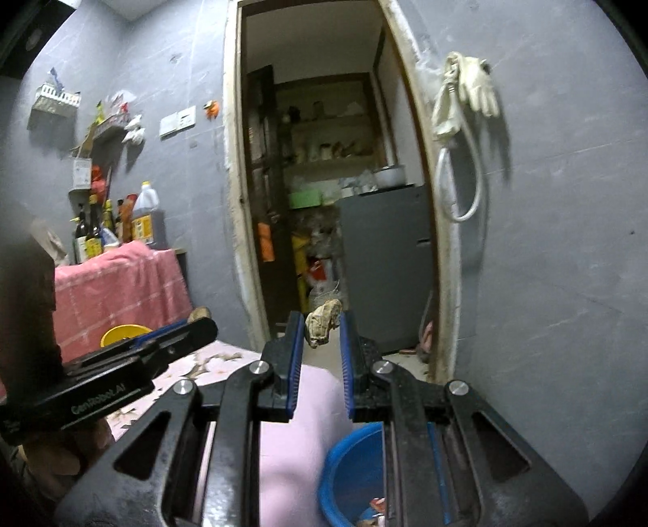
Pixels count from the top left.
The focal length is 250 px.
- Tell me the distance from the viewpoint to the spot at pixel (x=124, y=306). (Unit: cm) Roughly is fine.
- 48 centimetres
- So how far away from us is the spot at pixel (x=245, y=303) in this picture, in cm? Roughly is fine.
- 85 centimetres
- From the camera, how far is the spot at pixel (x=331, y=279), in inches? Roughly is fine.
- 70 inches
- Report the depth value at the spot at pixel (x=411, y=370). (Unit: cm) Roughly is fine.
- 108 centimetres
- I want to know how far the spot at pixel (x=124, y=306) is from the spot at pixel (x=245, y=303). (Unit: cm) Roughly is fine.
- 44 centimetres
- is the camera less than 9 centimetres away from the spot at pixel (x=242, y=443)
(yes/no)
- yes
